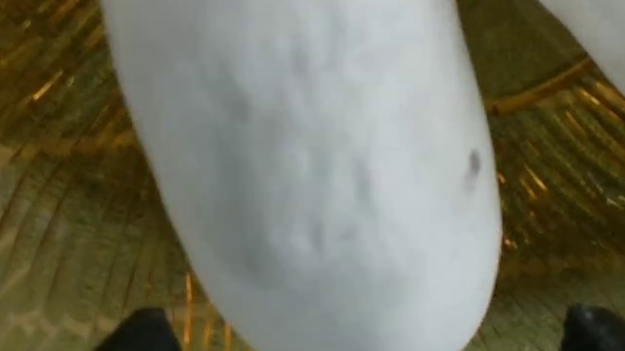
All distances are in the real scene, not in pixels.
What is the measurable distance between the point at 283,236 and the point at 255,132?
16 millimetres

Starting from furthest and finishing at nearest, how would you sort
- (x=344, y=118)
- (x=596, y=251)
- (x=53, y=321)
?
(x=596, y=251) > (x=53, y=321) > (x=344, y=118)

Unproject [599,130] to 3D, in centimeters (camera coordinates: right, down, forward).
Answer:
(6.0, -0.9, 18.1)

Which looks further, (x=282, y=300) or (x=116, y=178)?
(x=116, y=178)

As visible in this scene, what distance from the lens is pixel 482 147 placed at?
0.460ft

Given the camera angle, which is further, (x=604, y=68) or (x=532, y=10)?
(x=532, y=10)

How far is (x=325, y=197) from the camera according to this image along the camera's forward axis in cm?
12.6

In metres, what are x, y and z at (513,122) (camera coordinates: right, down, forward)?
(0.041, -0.011, 0.180)

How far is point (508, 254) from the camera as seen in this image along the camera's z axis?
7.50 inches

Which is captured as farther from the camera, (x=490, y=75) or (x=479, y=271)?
(x=490, y=75)

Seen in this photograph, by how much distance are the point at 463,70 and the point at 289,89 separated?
0.104 feet

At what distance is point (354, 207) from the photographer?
0.13m

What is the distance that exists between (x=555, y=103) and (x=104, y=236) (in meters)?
0.10

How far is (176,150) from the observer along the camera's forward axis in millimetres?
132

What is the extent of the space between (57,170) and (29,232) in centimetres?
1.3

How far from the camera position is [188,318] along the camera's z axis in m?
0.18

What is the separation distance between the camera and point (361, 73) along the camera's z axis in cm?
12.4

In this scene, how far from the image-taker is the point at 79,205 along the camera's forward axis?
0.18 m

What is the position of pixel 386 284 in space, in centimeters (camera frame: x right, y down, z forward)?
(1.1, 1.6, 13.0)

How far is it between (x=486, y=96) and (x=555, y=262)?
0.136 ft

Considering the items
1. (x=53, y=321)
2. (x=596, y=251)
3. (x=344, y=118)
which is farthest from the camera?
(x=596, y=251)

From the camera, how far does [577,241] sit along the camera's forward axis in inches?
7.45

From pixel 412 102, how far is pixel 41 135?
8.1cm
